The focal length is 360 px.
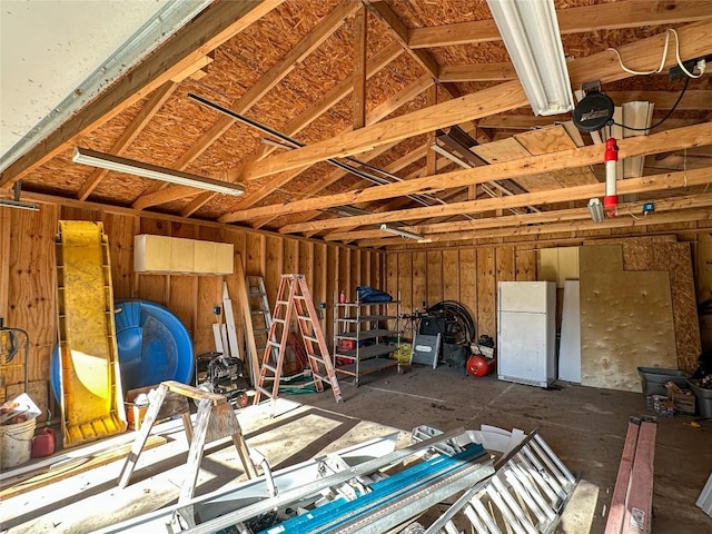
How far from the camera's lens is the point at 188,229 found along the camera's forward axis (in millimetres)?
5191

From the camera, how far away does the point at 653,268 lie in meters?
5.79

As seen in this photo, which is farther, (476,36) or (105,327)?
(105,327)

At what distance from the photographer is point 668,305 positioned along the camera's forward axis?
5.52 metres

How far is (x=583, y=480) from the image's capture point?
9.59ft

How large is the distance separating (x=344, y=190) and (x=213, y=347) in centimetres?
305

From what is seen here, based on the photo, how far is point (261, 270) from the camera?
608cm

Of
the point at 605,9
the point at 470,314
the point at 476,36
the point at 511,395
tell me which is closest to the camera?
the point at 605,9

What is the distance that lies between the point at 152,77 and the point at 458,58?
2.28m

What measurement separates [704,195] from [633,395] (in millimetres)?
3158

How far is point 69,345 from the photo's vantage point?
12.1ft

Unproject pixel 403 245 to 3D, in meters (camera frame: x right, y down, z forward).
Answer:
(1.13, -0.52, 8.55)

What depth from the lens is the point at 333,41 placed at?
2740 mm

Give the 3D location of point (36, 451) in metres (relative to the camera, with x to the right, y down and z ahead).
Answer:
(-2.89, 1.66, 3.22)

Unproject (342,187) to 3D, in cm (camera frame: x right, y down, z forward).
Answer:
(-21, -117, 527)

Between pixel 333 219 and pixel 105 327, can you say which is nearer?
pixel 105 327

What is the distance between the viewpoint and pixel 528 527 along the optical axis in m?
2.11

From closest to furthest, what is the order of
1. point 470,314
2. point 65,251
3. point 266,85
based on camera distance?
point 266,85 → point 65,251 → point 470,314

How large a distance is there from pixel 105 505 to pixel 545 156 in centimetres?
428

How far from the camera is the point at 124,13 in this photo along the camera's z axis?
978mm

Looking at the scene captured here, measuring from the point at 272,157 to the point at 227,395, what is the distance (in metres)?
2.99

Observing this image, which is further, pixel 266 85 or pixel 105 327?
pixel 105 327

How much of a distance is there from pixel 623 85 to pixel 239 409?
16.7ft
